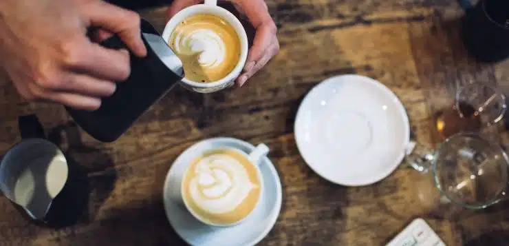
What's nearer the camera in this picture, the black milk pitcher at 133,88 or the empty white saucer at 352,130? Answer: The black milk pitcher.
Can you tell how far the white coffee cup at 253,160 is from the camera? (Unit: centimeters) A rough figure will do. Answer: Approximately 90 cm.
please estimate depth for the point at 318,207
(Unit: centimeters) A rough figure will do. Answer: Approximately 95 cm.
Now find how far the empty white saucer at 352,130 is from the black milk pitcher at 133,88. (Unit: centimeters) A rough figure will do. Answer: Approximately 35 cm.
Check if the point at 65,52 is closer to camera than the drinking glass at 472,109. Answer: Yep.
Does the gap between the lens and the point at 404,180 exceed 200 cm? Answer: Nope.
